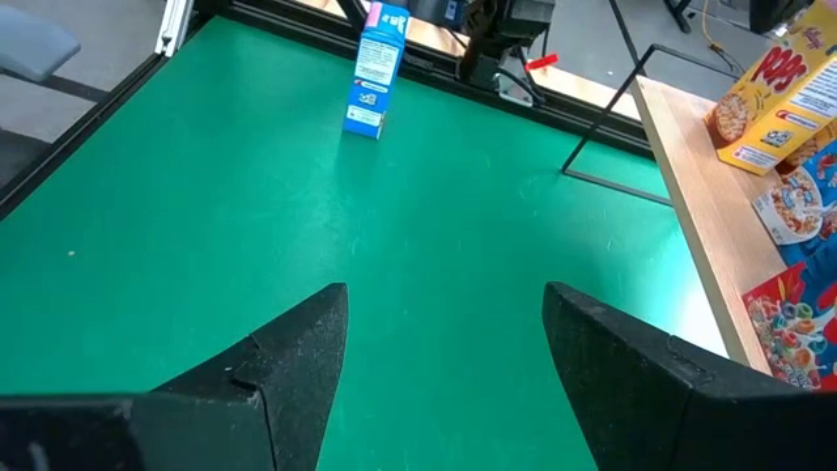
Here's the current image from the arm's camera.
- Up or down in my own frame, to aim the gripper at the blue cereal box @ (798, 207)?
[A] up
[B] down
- [B]
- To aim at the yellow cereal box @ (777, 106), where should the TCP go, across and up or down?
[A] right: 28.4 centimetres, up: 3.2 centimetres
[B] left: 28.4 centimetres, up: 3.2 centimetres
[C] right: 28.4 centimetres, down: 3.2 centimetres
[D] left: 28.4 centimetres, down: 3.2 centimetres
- [A]
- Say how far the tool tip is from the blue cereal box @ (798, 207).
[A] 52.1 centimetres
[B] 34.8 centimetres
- [B]
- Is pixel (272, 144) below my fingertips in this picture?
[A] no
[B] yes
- [A]
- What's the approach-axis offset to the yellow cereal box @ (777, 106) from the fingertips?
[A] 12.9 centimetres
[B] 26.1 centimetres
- [B]
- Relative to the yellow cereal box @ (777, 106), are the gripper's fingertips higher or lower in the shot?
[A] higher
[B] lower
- [B]
